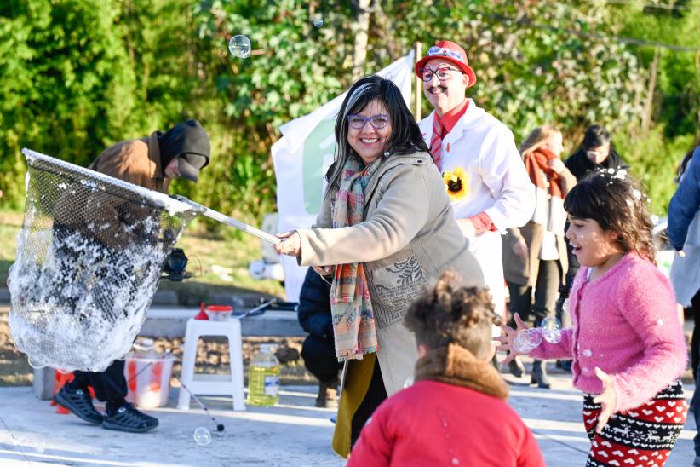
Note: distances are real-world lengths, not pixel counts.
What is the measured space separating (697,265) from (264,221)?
29.1 feet

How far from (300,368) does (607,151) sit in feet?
9.44

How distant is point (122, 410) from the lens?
242 inches

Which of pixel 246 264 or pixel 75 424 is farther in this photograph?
pixel 246 264

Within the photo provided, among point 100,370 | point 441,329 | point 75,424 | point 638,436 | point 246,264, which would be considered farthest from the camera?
point 246,264

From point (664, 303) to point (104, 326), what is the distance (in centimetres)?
275

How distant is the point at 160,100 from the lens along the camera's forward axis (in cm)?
1741

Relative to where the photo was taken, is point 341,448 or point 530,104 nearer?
point 341,448

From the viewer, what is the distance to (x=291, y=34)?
14617mm

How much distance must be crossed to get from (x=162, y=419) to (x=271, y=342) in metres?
3.28

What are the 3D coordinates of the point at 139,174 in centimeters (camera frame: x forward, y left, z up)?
(601, 117, 33)

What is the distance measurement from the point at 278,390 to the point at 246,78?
8677 millimetres

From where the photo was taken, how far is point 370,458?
2.67 m

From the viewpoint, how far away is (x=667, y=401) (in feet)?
11.5

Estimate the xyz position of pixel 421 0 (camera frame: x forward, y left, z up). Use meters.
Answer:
(15.02, -1.00, 3.23)

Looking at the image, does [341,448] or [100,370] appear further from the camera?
[100,370]

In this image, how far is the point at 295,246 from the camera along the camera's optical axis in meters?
3.53

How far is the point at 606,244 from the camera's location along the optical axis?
11.9 feet

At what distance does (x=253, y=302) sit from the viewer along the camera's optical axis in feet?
42.8

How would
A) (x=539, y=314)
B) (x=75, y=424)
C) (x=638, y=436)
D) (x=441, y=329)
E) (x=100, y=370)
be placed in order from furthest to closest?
(x=539, y=314)
(x=75, y=424)
(x=100, y=370)
(x=638, y=436)
(x=441, y=329)

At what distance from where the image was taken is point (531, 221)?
7.73 m

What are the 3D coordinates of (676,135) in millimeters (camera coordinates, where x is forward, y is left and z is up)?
(21094, -6365, 1900)

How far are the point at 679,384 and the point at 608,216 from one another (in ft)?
1.96
